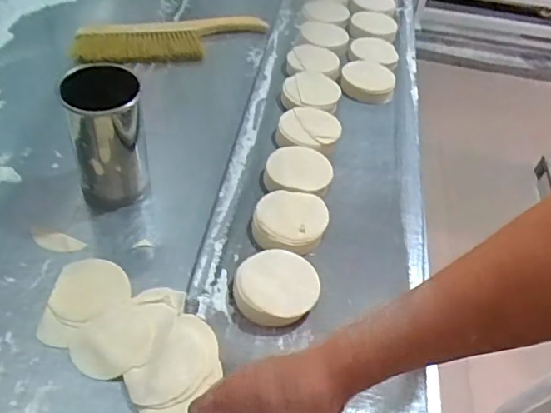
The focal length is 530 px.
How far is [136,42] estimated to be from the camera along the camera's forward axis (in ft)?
2.973

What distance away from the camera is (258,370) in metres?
0.430

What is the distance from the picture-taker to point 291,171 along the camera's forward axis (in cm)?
70.7

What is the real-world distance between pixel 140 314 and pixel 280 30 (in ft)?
2.108

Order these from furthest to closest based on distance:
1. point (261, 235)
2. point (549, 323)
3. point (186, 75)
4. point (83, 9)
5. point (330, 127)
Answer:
point (83, 9) → point (186, 75) → point (330, 127) → point (261, 235) → point (549, 323)

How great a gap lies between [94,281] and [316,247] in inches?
10.21

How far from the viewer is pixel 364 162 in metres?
0.776

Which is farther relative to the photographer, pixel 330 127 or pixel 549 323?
pixel 330 127

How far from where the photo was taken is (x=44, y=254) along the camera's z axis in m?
0.625

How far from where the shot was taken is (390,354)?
402 millimetres

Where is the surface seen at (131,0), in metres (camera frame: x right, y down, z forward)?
(-0.275, -0.393, 1.013)

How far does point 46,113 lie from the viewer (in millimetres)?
804

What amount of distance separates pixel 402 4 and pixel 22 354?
3.244 ft

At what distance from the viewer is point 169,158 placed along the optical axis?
0.760 m

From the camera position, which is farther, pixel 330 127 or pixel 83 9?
pixel 83 9

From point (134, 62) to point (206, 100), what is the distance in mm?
137

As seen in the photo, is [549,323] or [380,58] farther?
[380,58]

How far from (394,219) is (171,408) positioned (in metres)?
0.369

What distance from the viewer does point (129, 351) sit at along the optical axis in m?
0.546

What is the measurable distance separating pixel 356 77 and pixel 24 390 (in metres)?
0.664

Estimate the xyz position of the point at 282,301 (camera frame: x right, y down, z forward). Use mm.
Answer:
(8, 100, 565)

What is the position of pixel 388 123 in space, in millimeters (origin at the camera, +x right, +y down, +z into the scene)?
(180, -132, 848)

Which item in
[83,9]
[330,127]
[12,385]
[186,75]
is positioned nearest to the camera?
[12,385]
